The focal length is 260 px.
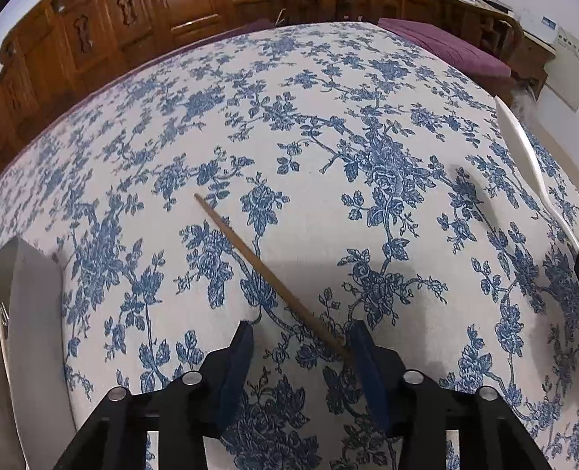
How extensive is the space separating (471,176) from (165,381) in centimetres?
25.5

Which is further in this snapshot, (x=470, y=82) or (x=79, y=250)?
(x=470, y=82)

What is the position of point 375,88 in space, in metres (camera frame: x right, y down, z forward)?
(0.089, -0.161, 0.241)

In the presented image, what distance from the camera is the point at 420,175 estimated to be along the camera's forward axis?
0.17m

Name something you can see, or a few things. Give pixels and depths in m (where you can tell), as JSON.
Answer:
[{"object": "grey tray", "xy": [34, 334]}, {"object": "wooden chopstick", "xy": [260, 271], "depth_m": 0.145}, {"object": "desk", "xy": [387, 163], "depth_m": 0.178}, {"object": "fork", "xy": [5, 315]}]

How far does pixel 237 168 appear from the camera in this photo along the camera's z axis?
0.622 ft

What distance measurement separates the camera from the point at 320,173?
0.18 meters

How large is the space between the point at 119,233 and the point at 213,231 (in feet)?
0.28

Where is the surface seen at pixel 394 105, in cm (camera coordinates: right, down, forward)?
(10.0, -13.0, 22.1)

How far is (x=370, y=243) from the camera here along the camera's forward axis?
14.7cm

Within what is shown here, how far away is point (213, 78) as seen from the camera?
0.29 m

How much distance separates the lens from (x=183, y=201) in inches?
7.07

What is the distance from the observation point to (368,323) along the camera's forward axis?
0.404 feet

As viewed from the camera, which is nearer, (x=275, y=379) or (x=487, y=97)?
(x=275, y=379)

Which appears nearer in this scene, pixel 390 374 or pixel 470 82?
pixel 390 374

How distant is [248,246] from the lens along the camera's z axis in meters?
0.15

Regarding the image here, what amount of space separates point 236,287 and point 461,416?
12.4 cm

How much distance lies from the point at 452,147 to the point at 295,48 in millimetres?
282
